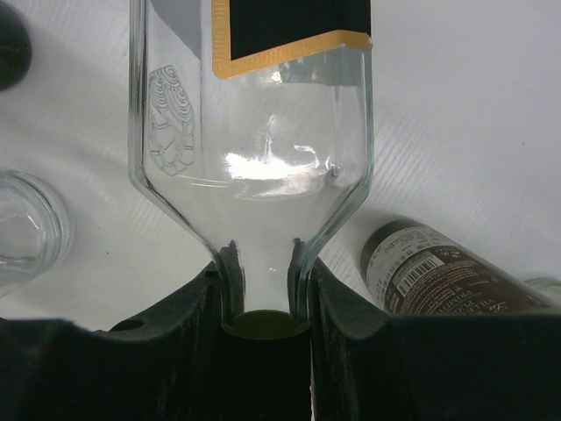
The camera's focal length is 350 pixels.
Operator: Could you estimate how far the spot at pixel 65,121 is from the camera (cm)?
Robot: Its depth is about 27.2 cm.
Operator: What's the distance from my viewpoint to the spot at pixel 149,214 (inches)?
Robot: Its depth is about 11.4 in.
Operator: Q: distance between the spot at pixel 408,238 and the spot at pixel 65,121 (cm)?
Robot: Somewhere around 27.9 cm.
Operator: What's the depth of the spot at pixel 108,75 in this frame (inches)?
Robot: Estimated at 10.4 in.
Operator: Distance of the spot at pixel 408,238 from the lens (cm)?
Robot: Around 24.0 cm.
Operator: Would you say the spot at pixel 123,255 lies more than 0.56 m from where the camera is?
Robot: no
